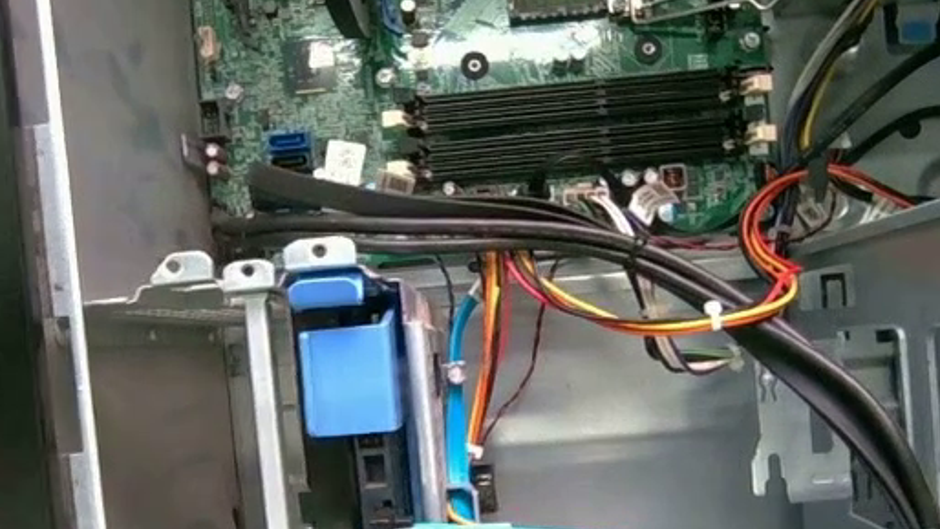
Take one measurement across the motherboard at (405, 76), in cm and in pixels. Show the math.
Actual size: about 23.7 cm
Opposite edges: (200, 76), (759, 76)
Apparent size = 759 - 200 = 559 px
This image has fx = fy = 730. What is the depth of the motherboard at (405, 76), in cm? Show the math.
Depth = focal length * actual size / apparent size = 730 * 23.7 / 559 = 30.9 cm
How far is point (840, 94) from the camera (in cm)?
31.2
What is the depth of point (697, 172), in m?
0.311
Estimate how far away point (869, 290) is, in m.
0.246
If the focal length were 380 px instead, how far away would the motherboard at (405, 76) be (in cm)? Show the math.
Depth = focal length * actual size / apparent size = 380 * 23.7 / 559 = 16.1 cm
